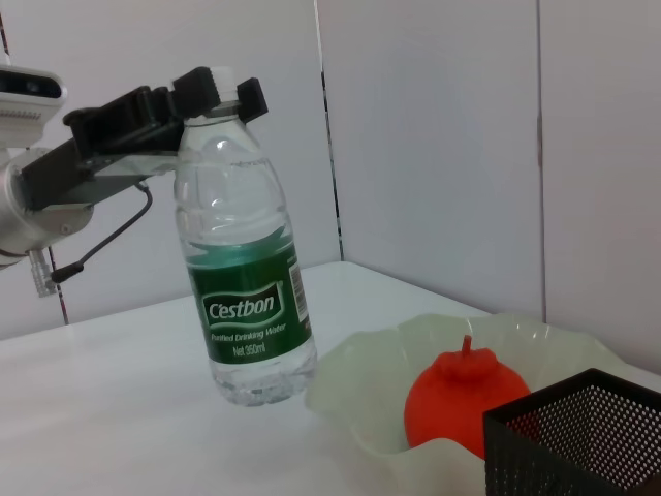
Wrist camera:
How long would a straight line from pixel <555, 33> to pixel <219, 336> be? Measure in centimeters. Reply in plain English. It comes to 40.7 centimetres.
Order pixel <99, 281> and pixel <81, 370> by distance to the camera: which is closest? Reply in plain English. pixel <81, 370>
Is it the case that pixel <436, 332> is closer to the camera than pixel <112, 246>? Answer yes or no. yes
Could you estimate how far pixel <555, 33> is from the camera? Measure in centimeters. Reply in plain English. Somewhere near 56.2 centimetres.
